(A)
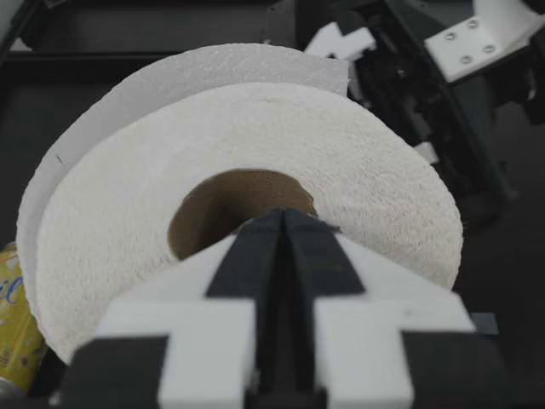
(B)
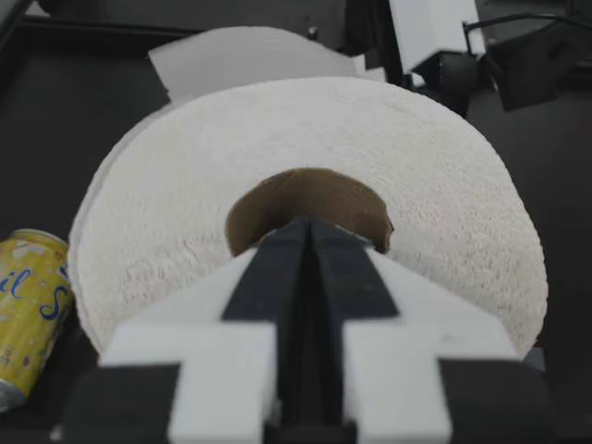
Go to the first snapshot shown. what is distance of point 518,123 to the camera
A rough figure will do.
Point 518,123 has a depth from the camera of 50 cm.
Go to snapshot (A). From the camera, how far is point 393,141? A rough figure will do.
In camera coordinates, point 393,141 has a depth of 13 cm.
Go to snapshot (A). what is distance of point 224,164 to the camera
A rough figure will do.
The camera is separated from point 224,164 by 13 cm.
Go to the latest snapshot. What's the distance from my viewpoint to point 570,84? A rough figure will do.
The camera sees point 570,84 at a depth of 49 cm.
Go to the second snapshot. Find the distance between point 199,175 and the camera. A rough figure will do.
In camera coordinates, point 199,175 has a depth of 13 cm.
